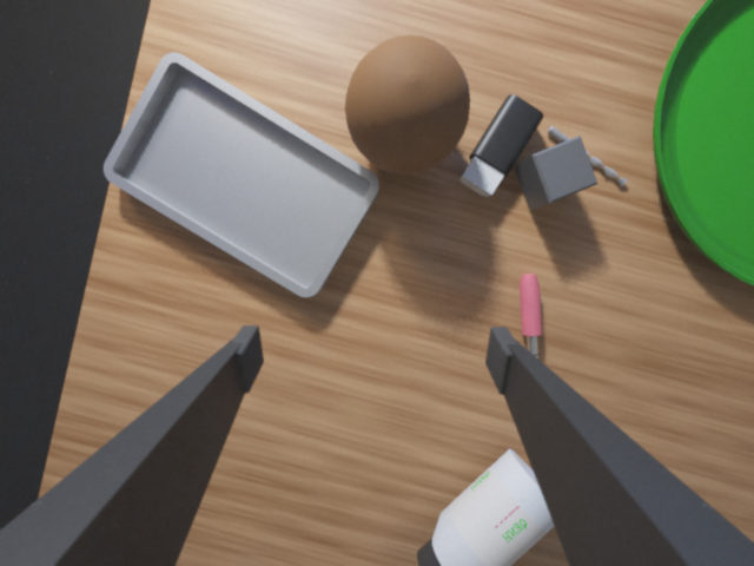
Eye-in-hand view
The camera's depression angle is 87°.
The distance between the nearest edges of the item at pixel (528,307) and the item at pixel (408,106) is 8.8 centimetres.
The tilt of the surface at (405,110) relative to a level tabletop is 23°.
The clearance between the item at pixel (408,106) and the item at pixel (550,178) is 4.1 centimetres.
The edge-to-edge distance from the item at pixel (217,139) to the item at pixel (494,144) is 5.1 centimetres.
